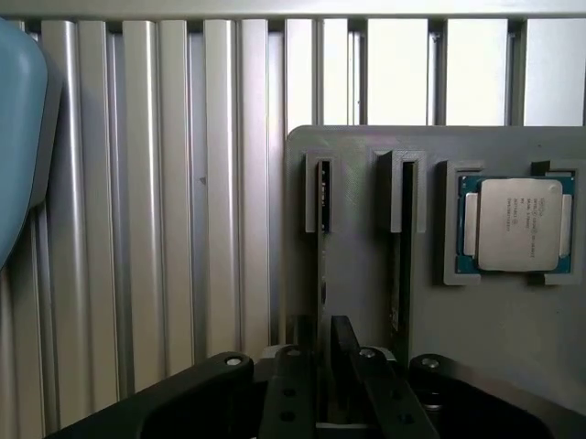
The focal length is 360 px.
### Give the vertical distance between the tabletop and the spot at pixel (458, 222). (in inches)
Its height is 0.7 in.

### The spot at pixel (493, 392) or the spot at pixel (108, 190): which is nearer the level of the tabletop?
The spot at pixel (108, 190) is lower.

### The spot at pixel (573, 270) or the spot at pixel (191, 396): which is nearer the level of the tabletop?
The spot at pixel (573, 270) is lower.

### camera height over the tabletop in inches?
It's 7.2 in up.

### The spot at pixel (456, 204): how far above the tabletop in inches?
It's 0.7 in up.

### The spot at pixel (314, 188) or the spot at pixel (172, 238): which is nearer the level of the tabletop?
It's the spot at pixel (172, 238).

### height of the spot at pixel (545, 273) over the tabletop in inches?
It's 0.7 in up.

